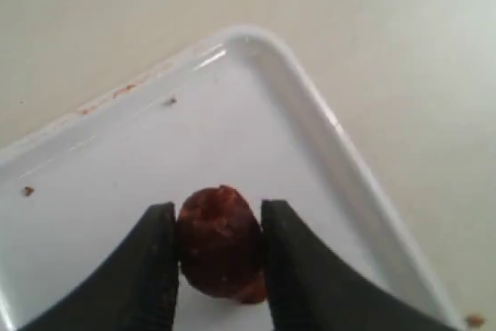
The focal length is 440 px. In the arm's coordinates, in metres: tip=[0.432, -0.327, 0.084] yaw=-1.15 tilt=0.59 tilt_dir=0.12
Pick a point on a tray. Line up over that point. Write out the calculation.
Tray: at (229, 113)
Going straight down, the gripper lands at: (217, 234)
Gap right in the image: about 0.032 m
Gap up in the image: about 0.058 m
Image right, in the arm's axes = (cos(yaw), sin(yaw)) = (cos(-1.15), sin(-1.15)) = (0.408, -0.913)
Image up, in the arm's axes = (-sin(yaw), cos(yaw)) = (0.913, 0.408)
Move = gap right * image right + gap up * image up = 0.032 * (0.408, -0.913) + 0.058 * (0.913, 0.408) = (0.066, -0.006) m
New position = tip + move = (0.432, -0.327) + (0.066, -0.006) = (0.498, -0.333) m
Distance to move = sqrt(0.066^2 + (-0.006)^2) = 0.066 m
Lined up before moving (within 0.02 m)? 0.066 >= 0.02, so no
